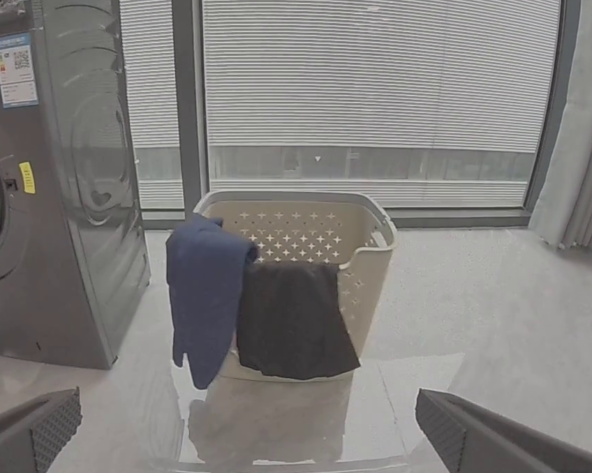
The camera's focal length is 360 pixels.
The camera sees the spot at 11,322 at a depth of 25.0 in.
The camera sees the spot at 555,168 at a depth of 49.7 in.
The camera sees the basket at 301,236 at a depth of 33.6 in.
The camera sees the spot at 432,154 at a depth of 55.6 in.
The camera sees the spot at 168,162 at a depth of 50.4 in.
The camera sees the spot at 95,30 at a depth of 22.6 in.
